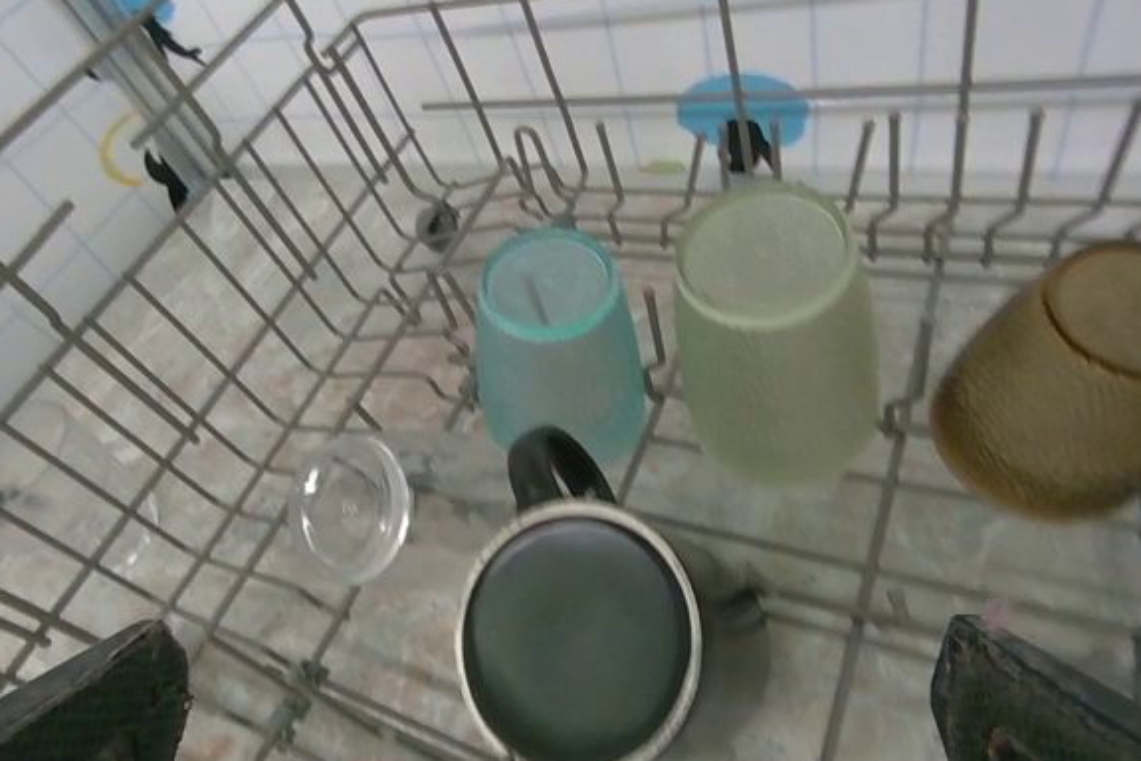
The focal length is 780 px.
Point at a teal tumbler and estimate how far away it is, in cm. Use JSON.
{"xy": [559, 347], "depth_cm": 28.6}
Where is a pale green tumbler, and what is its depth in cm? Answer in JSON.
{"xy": [775, 327], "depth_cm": 23.7}
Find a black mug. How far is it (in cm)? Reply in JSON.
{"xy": [583, 639], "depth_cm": 22.6}
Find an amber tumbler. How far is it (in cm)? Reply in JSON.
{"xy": [1058, 377], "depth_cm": 21.6}
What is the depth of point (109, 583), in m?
0.473
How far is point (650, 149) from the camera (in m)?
0.575
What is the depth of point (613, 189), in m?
0.545
